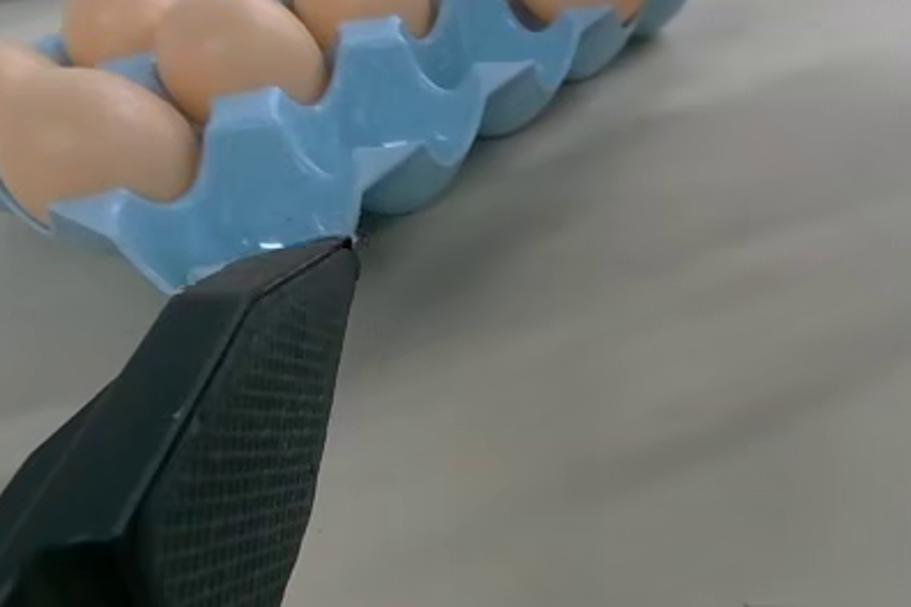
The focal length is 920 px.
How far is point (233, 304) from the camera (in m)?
0.075
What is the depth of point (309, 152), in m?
0.224
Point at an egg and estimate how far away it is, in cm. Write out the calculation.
Position in the image: (228, 40)
Edge pixels: (158, 61), (312, 35)
Size in pixels = sqrt((312 - 158)^2 + (61 - 35)^2) = 156 px
Actual size: about 3.9 cm
Depth = focal length * actual size / size in pixels = 920 * 3.9 / 156 = 23.0 cm
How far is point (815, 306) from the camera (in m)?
0.232
